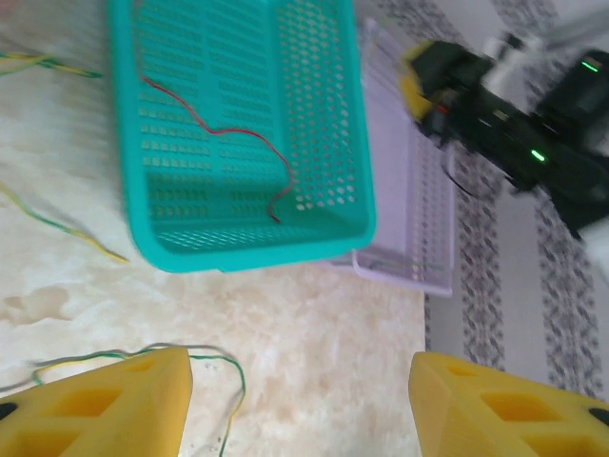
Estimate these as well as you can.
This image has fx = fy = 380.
depth from camera for the surface at (x=590, y=236)
[cm]
=> 30.8 cm
In three-dimensional space, how far apart are the surface at (x=191, y=32) and the surface at (x=599, y=193), in cm?
=> 40.4 cm
distance the surface at (x=78, y=267) and the surface at (x=181, y=327)
[cm]
=> 10.5 cm
The surface at (x=590, y=236) and the surface at (x=537, y=160): distance, in cm?
=> 7.9 cm
What's the depth to the surface at (x=599, y=193), in cm?
=> 30.1 cm
Report the depth value at the surface at (x=181, y=327). [cm]
=> 34.9 cm
Estimate depth: the surface at (x=191, y=32). [cm]
=> 38.3 cm
How do the surface at (x=339, y=347) and the surface at (x=78, y=267) compare, which is closer to the camera?
=> The surface at (x=78, y=267)
